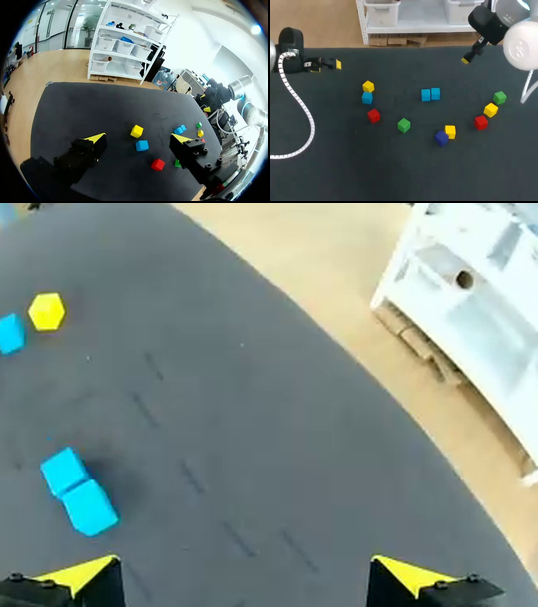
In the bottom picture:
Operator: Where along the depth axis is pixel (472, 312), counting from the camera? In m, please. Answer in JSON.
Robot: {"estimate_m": 1.443}
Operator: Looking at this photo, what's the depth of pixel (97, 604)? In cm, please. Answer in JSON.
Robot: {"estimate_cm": 7.6}
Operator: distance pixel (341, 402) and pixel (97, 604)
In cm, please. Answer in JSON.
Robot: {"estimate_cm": 29.1}
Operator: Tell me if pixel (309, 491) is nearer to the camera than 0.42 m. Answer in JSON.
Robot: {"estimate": true}
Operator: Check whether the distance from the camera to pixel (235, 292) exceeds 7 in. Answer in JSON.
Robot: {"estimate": true}
